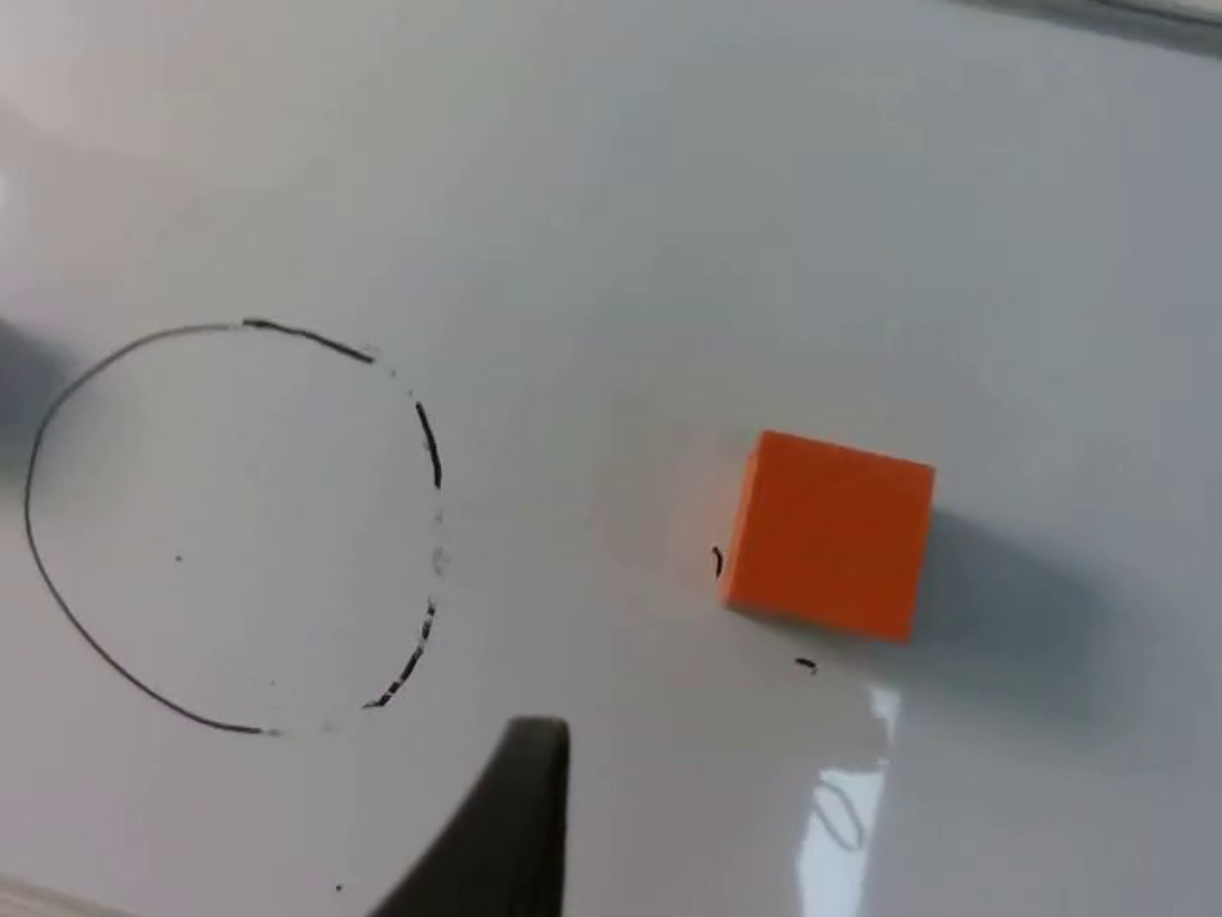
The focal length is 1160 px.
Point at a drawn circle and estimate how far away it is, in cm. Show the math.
Position in the image: (235, 478)
Opposite edges: (229, 324), (238, 732)
Apparent size = √((238 − 229)² + (732 − 324)²) = 408 px
True size ≈ 13.2 cm
Depth = focal length × true size / apparent size = 1160 × 13.2 / 408 = 37.5 cm
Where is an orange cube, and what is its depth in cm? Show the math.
Position in the image: (833, 516)
Opposite edges: (738, 516), (921, 553)
Apparent size = √((921 − 738)² + (553 − 516)²) = 187 px
True size ≈ 4.8 cm
Depth = focal length × true size / apparent size = 1160 × 4.8 / 187 = 29.8 cm
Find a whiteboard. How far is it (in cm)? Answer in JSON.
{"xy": [631, 234], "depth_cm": 38.1}
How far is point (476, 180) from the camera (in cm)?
38.8
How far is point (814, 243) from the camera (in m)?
0.376
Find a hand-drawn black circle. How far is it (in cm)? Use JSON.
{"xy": [333, 344], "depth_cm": 38.0}
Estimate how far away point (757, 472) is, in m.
0.313
